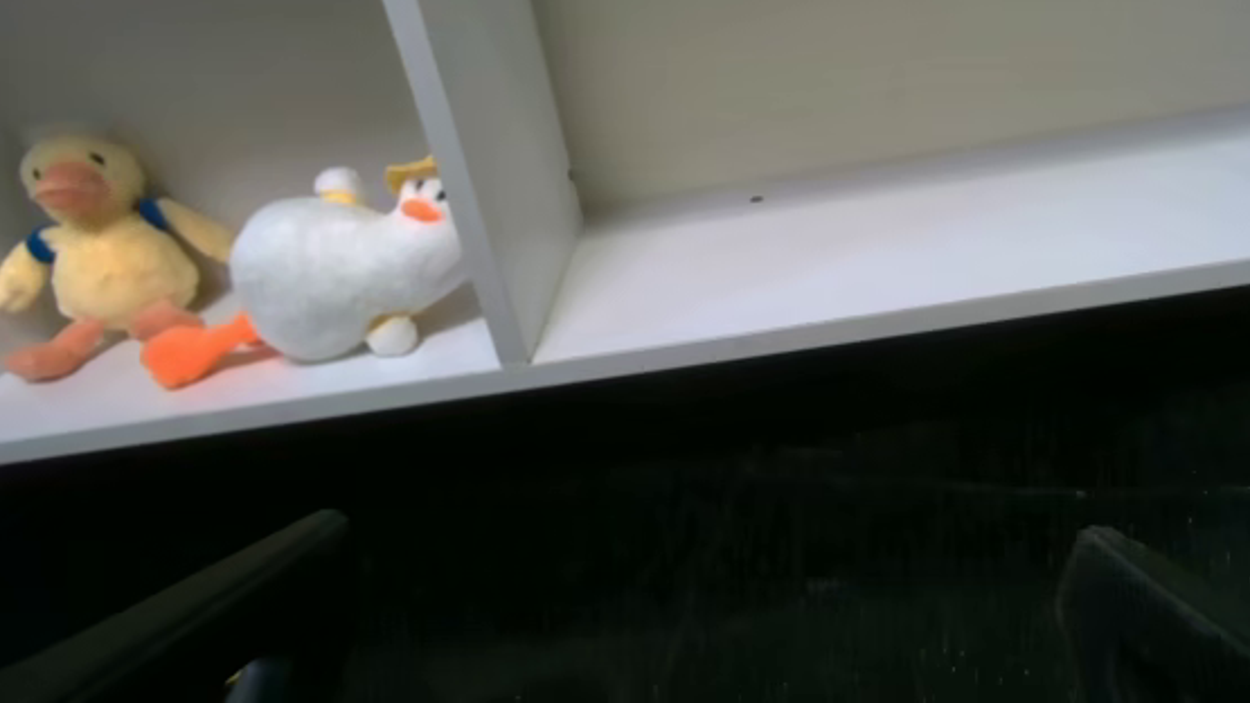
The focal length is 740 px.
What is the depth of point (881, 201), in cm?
41.8
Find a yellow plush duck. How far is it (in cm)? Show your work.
Pixel: (113, 262)
Endpoints: (91, 357), (136, 157)
Span in the image = sqrt((136 - 91)**2 + (357 - 157)**2) = 205 px
True span ~ 11.5 cm
Depth = focal length * true span / span in the image = 740 * 11.5 / 205 = 41.5 cm
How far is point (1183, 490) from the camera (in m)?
0.310
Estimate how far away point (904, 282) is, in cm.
33.0
